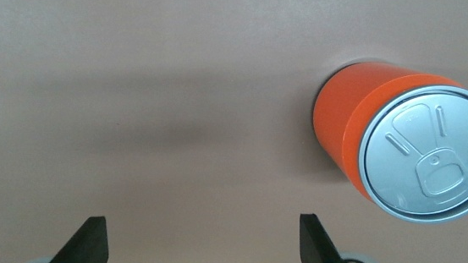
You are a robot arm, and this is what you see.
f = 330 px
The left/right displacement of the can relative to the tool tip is 22 cm right.
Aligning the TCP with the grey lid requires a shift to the right.
